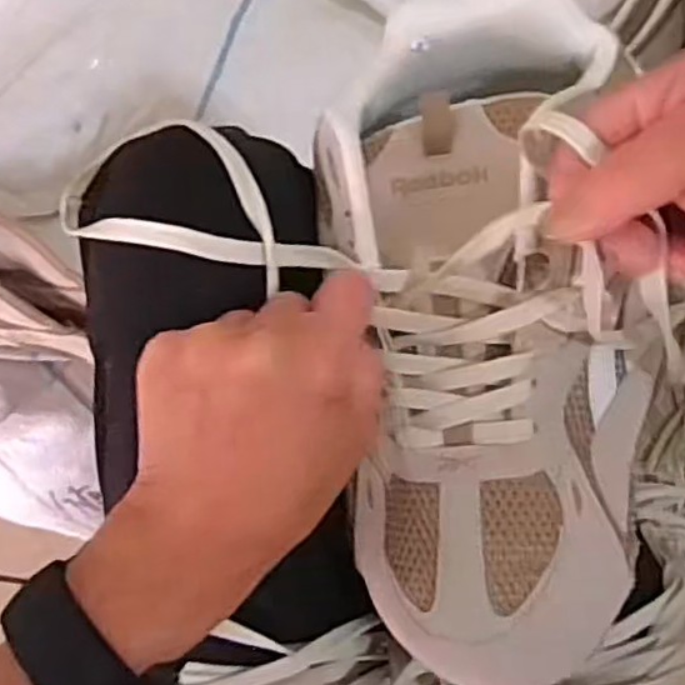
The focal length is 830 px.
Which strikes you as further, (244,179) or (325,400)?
(244,179)

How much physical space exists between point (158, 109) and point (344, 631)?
0.434m

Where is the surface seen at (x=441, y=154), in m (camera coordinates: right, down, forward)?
(0.038, -0.071, 0.320)

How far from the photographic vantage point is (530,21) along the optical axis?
0.332 m

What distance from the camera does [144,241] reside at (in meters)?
0.307

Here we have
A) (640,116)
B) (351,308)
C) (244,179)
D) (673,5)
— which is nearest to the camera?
(640,116)

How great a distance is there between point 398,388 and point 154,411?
9.3 cm

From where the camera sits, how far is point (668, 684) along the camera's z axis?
1.095ft

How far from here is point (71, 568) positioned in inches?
10.47

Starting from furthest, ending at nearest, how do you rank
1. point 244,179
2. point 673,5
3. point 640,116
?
point 673,5
point 244,179
point 640,116

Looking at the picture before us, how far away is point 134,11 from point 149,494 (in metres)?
0.479

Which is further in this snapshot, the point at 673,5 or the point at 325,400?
the point at 673,5

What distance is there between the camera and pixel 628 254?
0.259m

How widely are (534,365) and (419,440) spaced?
0.051 metres

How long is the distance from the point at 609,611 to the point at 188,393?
0.586ft

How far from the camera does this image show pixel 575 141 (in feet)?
0.836

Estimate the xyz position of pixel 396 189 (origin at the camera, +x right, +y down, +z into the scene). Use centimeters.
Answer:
(2.1, -5.8, 32.4)

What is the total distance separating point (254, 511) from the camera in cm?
25.6

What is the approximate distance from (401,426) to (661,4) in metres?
0.435

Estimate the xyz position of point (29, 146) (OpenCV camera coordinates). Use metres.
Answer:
(-0.231, -0.144, 0.633)

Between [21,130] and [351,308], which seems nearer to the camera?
[351,308]

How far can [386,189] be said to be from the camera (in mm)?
325

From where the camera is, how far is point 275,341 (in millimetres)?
258
